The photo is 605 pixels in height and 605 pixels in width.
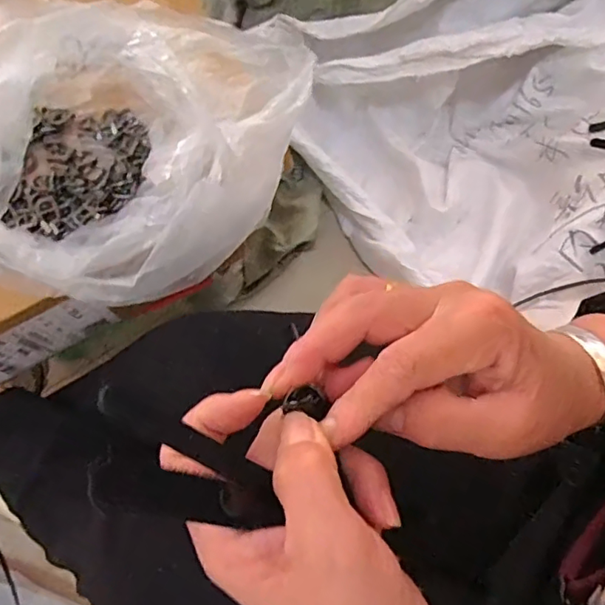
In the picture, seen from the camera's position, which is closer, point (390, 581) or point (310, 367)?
point (390, 581)

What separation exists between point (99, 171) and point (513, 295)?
50.5 centimetres

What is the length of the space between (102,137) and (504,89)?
580mm

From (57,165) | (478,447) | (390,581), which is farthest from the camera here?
(57,165)

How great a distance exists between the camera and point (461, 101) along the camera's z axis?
820 mm

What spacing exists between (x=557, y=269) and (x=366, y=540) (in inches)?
23.33

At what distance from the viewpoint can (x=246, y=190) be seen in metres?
0.38

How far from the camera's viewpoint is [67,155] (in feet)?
1.50

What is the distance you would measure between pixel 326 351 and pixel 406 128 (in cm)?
66.0

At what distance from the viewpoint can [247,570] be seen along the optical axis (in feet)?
0.60

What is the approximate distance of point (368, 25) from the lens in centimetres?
72.5

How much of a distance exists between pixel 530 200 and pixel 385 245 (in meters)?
0.22

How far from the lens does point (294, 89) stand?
372 millimetres

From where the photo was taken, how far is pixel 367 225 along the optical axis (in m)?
0.73

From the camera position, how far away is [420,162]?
2.512ft

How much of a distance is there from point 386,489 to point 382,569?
0.04 m

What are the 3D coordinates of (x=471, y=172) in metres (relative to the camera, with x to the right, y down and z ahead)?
(0.239, -0.181, 0.790)

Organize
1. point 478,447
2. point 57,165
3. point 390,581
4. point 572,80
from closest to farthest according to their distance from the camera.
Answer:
point 390,581, point 478,447, point 57,165, point 572,80

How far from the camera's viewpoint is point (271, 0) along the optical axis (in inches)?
28.41

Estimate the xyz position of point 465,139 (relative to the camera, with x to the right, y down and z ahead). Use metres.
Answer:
(0.232, -0.229, 0.797)

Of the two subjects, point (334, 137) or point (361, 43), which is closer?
point (361, 43)

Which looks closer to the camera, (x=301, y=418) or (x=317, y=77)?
(x=301, y=418)

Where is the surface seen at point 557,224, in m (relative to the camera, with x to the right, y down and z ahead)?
(0.315, -0.095, 0.685)
